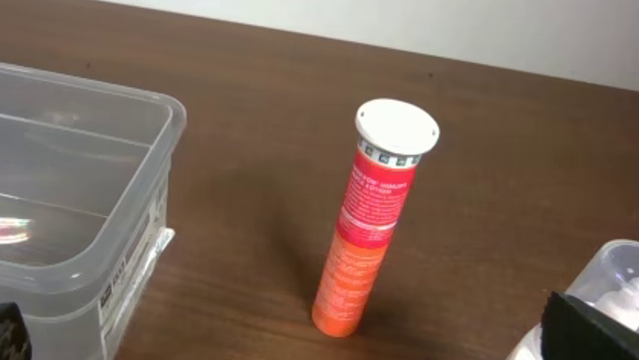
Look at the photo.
> need distance the surface at (113, 34) to the surface at (347, 5)
Around 27.3 centimetres.
> How much more distant than the surface at (379, 291) is the surface at (344, 34)?
Around 28.4 centimetres.
> how far away is the surface at (434, 348) from the camera in this shot
Around 29.6 centimetres.
> Distance from camera: which is greater, the surface at (116, 327) or the surface at (113, 34)?
The surface at (113, 34).
> Let me know the depth of the surface at (347, 5).
Around 58.2 centimetres.
> Say the depth of the surface at (496, 92).
Around 56.4 centimetres.
